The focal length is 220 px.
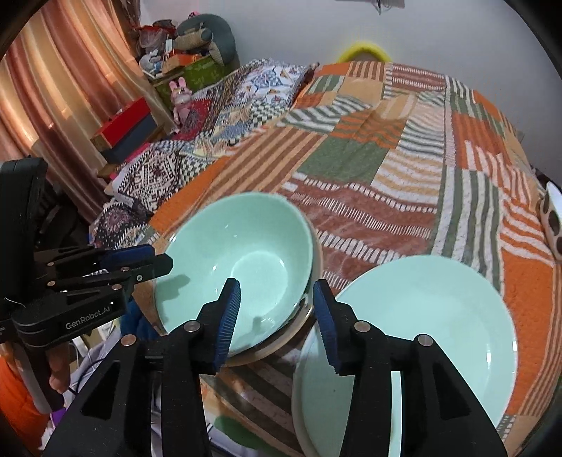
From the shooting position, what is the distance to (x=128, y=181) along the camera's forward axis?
58.0cm

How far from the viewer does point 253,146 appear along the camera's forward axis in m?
0.34

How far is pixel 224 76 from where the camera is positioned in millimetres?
1225

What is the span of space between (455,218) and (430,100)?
0.43 meters

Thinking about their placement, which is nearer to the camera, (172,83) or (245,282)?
(245,282)

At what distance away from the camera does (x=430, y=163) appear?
231mm

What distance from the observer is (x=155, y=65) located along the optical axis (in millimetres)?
1043

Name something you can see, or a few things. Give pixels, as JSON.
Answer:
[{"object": "curtain", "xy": [52, 105]}]

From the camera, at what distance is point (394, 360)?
0.06 meters

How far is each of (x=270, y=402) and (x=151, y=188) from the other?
2.129 feet

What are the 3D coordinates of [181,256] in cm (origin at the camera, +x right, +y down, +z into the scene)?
(-9.3, 2.3, 20.0)

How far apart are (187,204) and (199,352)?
11.67 inches

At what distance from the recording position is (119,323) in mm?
221

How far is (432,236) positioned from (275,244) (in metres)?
0.15

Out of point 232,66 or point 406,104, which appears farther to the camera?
point 232,66

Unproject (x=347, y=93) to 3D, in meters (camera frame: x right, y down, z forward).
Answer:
(0.193, -0.376, 0.473)

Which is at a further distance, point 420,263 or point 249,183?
point 249,183

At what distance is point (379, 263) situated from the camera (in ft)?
0.58
